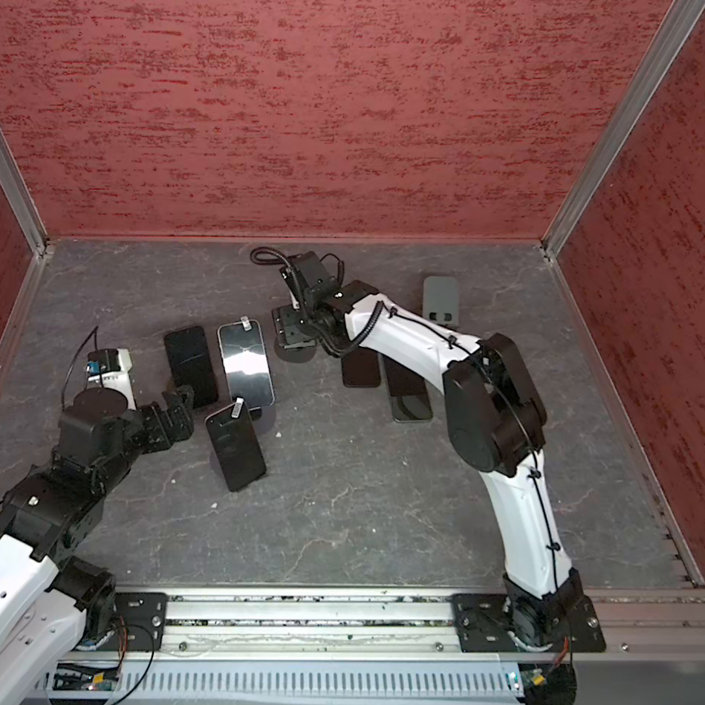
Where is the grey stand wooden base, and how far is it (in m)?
(440, 293), 1.038 m
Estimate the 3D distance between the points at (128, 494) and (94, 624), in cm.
22.2
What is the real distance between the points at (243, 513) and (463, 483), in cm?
36.7
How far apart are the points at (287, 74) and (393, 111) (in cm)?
21.2
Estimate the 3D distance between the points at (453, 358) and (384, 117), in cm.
58.5
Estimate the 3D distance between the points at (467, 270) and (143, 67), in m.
0.781
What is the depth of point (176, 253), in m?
1.212
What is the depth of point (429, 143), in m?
1.063
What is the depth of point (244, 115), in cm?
100.6
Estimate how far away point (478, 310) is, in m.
1.117
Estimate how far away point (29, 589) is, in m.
0.497
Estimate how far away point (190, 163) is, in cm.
109.2
